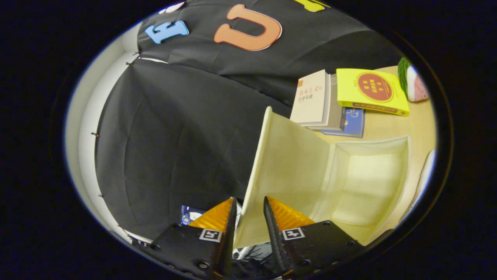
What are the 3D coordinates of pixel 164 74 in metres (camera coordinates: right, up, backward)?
(-0.613, 0.553, -0.575)

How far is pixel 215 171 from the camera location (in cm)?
76.6

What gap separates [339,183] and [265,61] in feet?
2.238

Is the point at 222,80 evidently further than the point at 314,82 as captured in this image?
Yes

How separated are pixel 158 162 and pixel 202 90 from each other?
59.6 centimetres

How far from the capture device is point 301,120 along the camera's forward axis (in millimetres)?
434

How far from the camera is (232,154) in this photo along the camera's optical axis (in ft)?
2.606

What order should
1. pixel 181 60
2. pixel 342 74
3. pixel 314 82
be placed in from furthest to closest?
pixel 181 60 > pixel 314 82 > pixel 342 74

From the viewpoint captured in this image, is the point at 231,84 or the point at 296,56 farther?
the point at 231,84

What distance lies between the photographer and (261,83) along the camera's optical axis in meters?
0.714

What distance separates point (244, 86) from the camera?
0.761 m

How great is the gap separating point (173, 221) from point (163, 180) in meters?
0.455

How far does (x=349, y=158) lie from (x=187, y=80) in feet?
3.176

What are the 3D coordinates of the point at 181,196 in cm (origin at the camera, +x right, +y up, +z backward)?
(-48.4, -42.1, -68.7)

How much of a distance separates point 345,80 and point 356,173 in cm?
35.4

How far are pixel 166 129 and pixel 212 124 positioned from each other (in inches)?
12.29

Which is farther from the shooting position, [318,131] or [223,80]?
[223,80]

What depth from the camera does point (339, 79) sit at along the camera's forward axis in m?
0.305

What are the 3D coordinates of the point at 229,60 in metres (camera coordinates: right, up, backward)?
(-0.126, 0.545, -0.549)

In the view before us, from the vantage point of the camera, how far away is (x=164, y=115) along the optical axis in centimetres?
62.6

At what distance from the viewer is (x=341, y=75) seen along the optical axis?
0.974ft

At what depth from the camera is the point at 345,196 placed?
26.4cm

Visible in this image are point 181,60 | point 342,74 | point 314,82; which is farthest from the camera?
point 181,60
